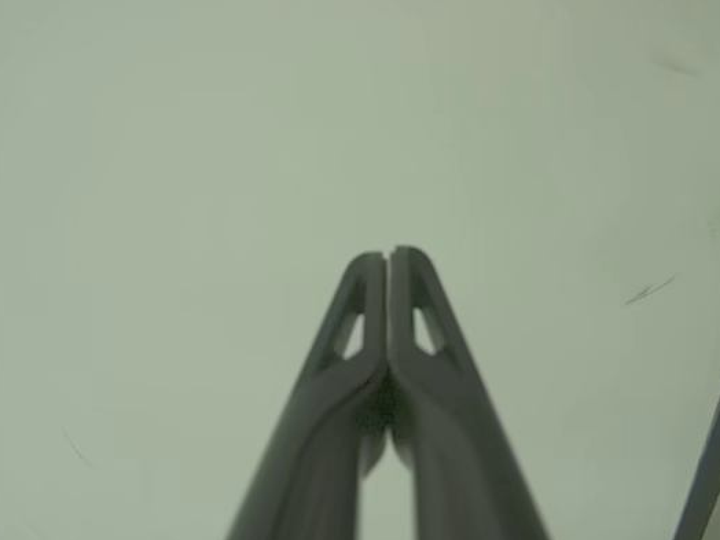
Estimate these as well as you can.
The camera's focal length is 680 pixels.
Is the separation between the surface at <359, 210> and the camera under 30 inches? Return a boolean.
True
Now find how far the surface at <396, 121> is from the surface at <359, 210>. Report lengths in inches.
2.9
Find the distance between the surface at <396, 121> and the camera. Report lengths in inches.
19.2
Please report the distance between the lens and the surface at <202, 212>. Report lengths in inches.
19.3
What's the depth of the surface at <384, 96> in this frame? Report lengths in inches.
18.8
Next, the distance between the surface at <386, 140> and the surface at <381, 73>. Report lengths in inches.
1.9
